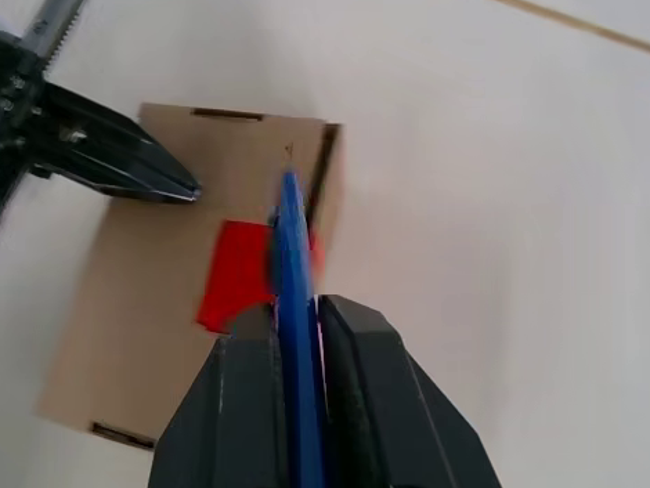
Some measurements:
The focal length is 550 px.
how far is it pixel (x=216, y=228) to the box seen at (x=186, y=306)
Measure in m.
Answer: About 0.033m.
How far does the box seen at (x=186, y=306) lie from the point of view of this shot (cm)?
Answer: About 20.1cm.
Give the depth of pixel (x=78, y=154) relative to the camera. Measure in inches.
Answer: About 8.0in.
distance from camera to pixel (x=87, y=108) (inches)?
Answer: About 8.2in.
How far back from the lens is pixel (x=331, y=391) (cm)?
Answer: About 7.4cm.
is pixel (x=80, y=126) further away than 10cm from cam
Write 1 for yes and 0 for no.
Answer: 1
